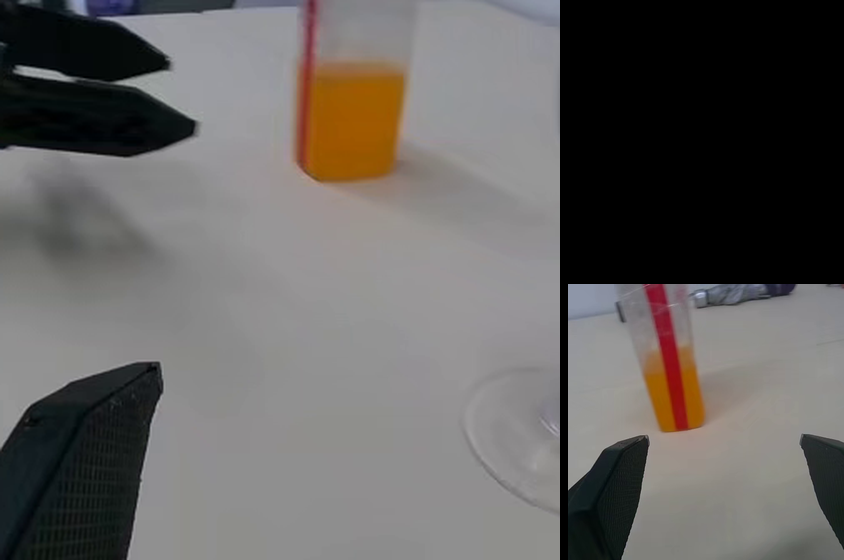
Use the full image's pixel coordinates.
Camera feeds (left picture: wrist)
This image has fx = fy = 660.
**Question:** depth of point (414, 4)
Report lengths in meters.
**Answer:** 0.341 meters.

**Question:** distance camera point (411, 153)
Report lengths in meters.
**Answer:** 0.405 meters.

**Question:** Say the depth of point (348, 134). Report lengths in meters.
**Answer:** 0.364 meters.

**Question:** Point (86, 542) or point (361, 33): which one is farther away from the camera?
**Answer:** Point (361, 33).

